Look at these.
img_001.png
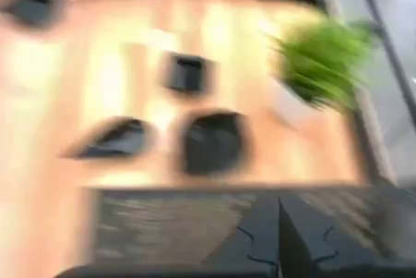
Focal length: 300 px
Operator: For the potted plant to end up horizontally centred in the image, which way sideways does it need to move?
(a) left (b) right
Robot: a
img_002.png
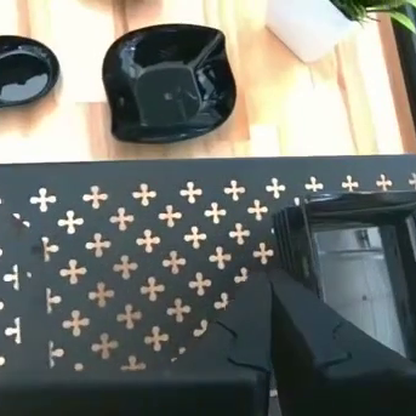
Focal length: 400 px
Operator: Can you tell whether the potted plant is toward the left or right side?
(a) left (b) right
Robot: b
